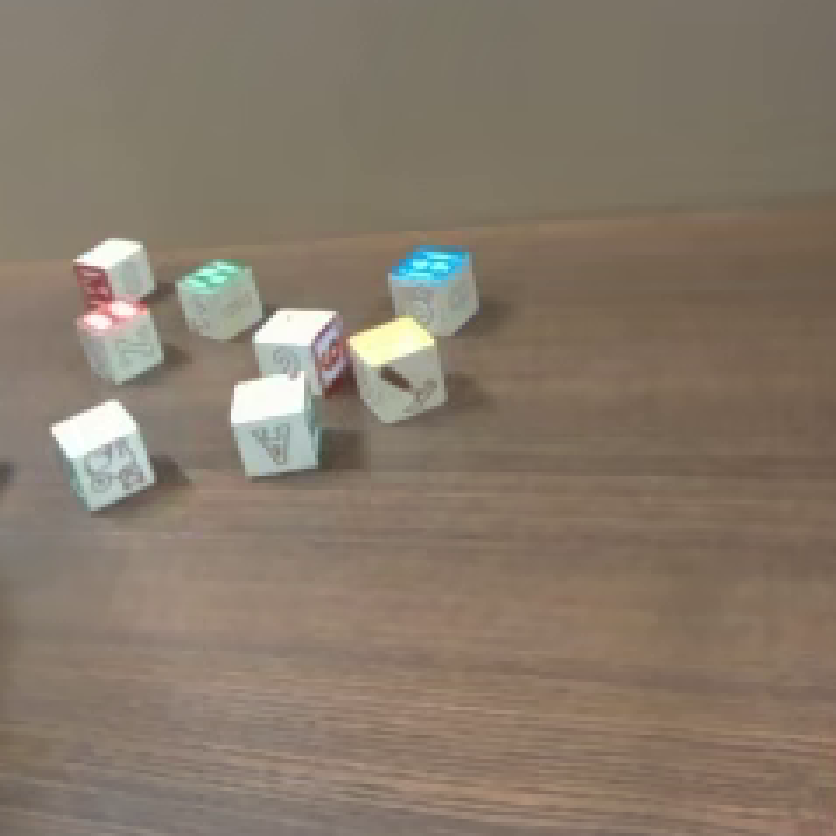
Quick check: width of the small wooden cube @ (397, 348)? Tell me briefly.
Looks like 0.036m.
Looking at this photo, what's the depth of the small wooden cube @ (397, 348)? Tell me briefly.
It's roughly 0.471m from the lens.
